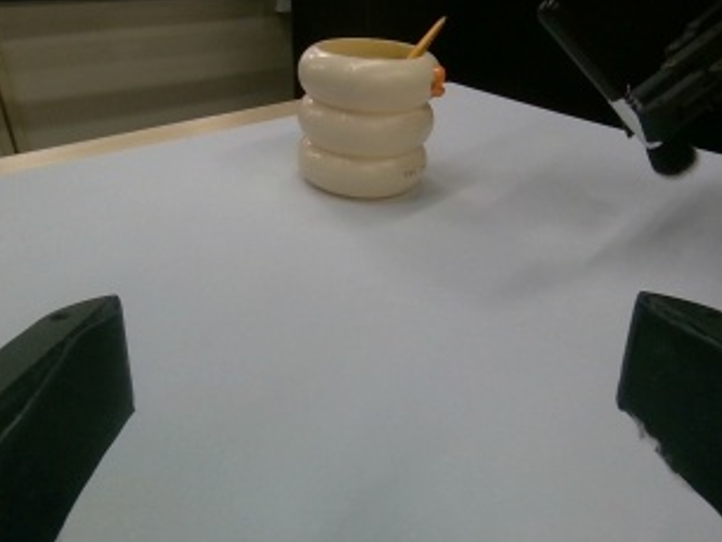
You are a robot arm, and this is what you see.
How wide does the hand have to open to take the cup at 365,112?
Looks like 9.5 centimetres.

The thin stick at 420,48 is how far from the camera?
36.8 centimetres or so.

